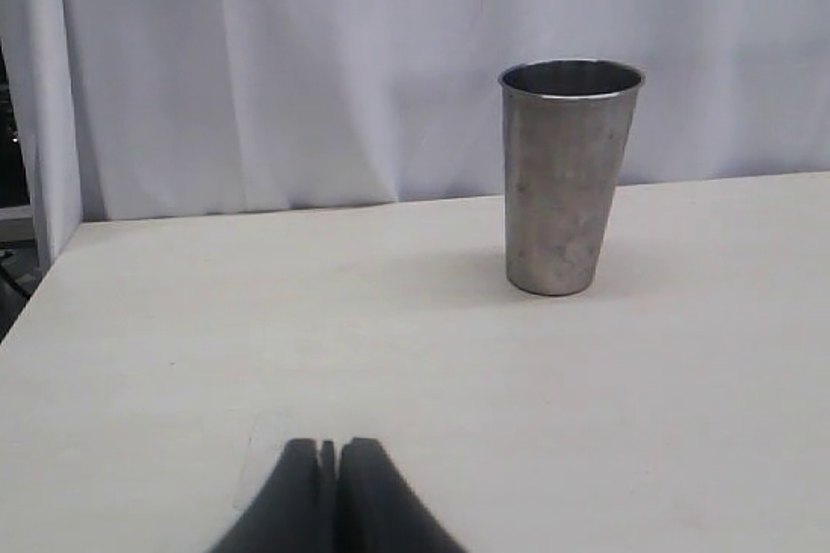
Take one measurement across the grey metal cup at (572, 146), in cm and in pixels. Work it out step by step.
True span ≈ 15.8 cm
Edges: (572, 61), (572, 293)
Span in the image = 293 - 61 = 232 px
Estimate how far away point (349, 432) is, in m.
0.42
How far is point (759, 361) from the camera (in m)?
0.45
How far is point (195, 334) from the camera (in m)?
0.52
